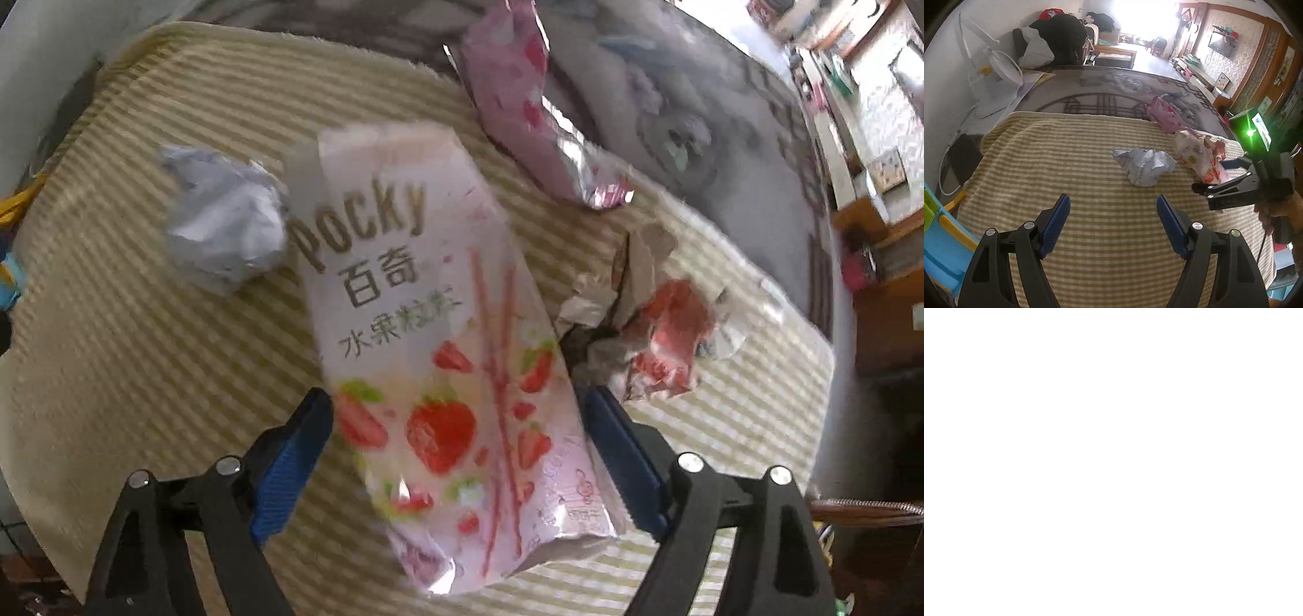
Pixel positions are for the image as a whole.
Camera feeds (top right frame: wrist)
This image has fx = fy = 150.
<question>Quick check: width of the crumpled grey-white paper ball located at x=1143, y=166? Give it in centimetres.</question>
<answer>~5.5cm</answer>
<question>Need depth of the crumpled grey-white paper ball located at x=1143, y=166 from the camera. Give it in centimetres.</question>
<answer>~20.1cm</answer>
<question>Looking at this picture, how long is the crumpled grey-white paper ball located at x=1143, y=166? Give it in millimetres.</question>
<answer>~83mm</answer>
